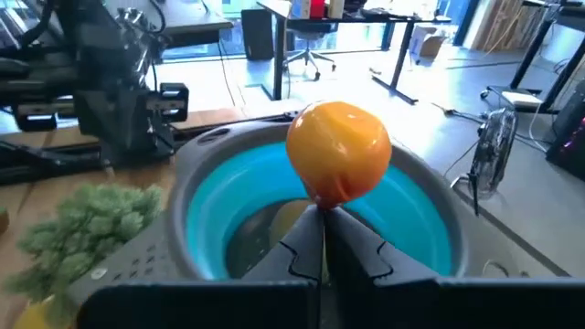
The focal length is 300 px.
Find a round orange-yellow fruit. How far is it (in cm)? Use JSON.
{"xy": [338, 140], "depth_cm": 8.4}
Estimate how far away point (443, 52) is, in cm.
463.8
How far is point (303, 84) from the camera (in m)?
3.141
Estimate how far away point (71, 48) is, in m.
0.346
